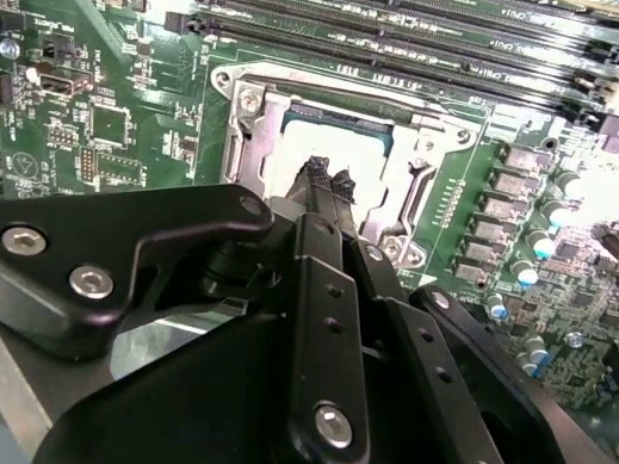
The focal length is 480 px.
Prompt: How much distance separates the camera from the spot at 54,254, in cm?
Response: Its depth is about 7.1 cm.

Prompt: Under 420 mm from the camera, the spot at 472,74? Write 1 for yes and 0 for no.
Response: 1

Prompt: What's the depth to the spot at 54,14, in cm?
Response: 17.4 cm or so.

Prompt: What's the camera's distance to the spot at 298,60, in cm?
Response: Maybe 17.3 cm.

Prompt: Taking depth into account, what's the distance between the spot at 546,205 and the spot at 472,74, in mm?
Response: Best guess: 61 mm.

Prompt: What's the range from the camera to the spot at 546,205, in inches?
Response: About 7.5 in.

